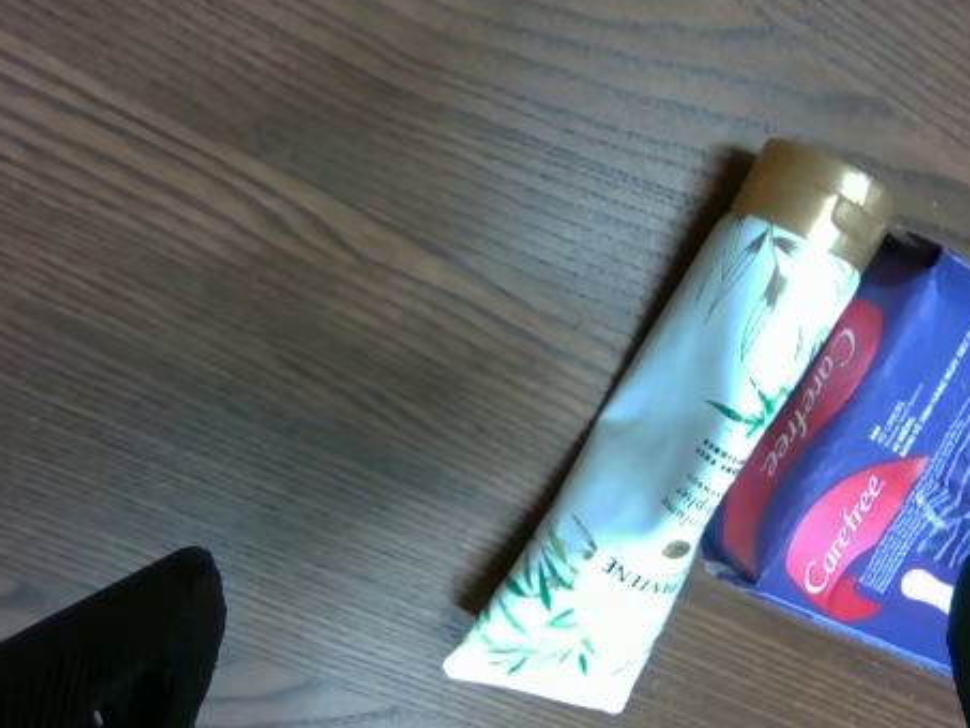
<question>The tube is the target. Which way does the blue pack have to move in the image to reach it, right or left?</question>
<answer>left</answer>
<question>In the image, should the tube move up or down to reach the blue pack?</question>
<answer>up</answer>
<question>Would 10 inches of travel straight ahead put the fingertips further forward than the blue pack? (Y/N)</question>
<answer>Y.</answer>
